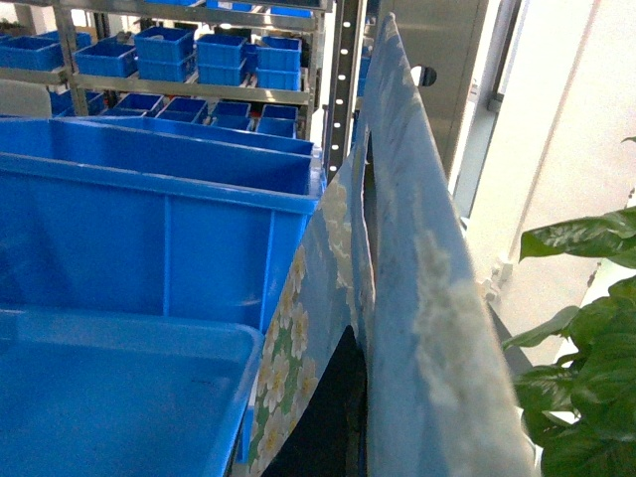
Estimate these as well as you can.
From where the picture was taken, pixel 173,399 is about 0.335 m away.
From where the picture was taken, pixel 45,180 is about 0.350 m away.
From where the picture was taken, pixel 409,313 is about 0.070 m away.
